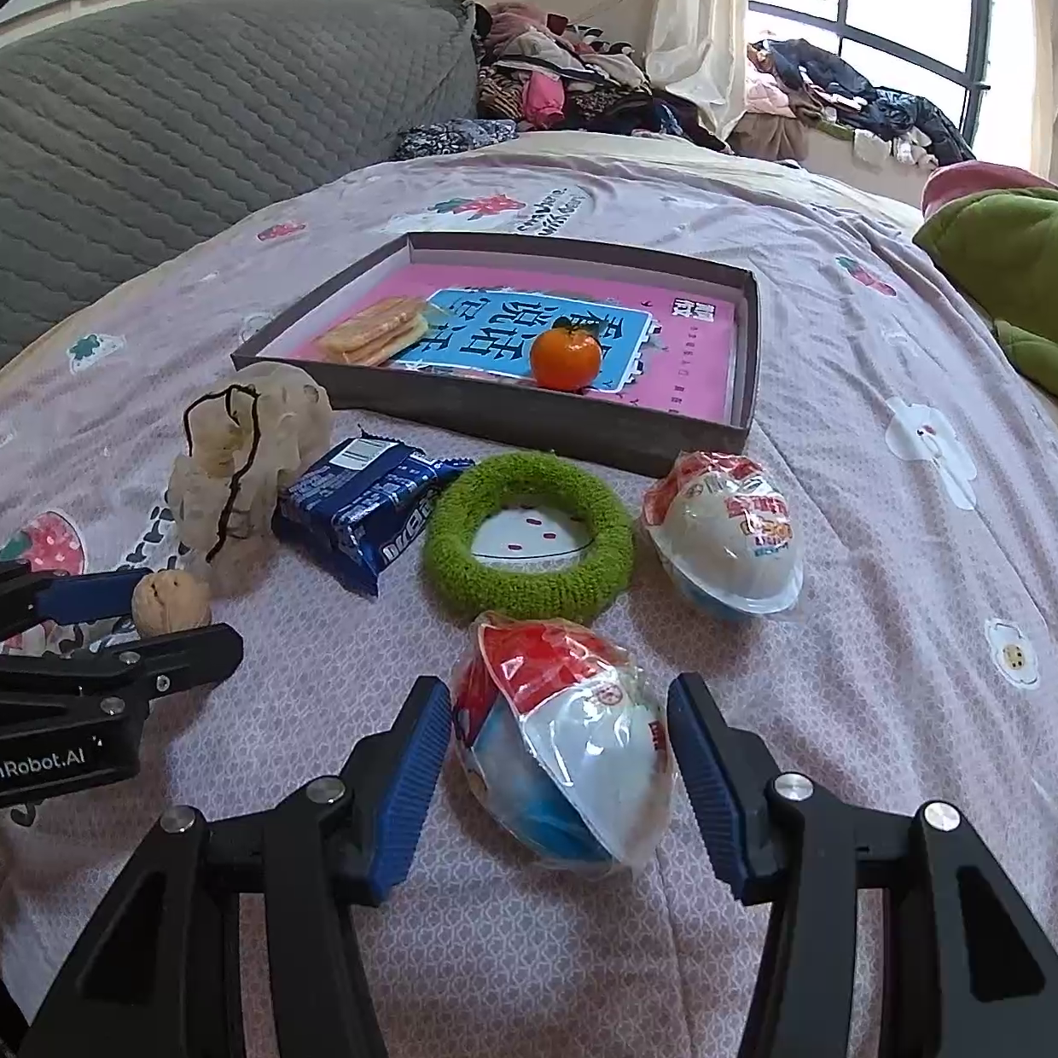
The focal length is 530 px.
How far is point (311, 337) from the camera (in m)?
0.32
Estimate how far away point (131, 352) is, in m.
0.33
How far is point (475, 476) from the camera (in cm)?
19.4
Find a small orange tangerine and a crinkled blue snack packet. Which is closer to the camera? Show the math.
Small orange tangerine: pixel (564, 359), depth ~ 25.6 cm
Crinkled blue snack packet: pixel (365, 511), depth ~ 17.2 cm
Comparison: 17.2 < 25.6
Closer: crinkled blue snack packet
